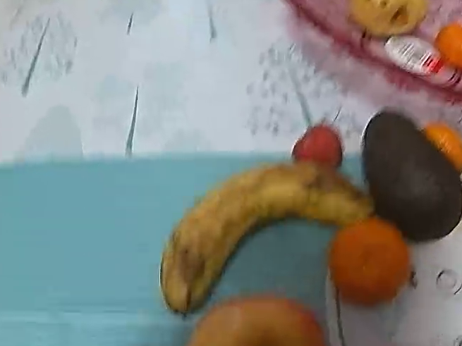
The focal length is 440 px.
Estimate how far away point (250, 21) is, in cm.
36.6
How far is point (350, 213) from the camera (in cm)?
24.0
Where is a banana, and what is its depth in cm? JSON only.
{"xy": [257, 196], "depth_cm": 23.3}
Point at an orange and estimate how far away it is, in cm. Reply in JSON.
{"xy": [370, 263], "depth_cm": 20.9}
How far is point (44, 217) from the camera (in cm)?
26.0
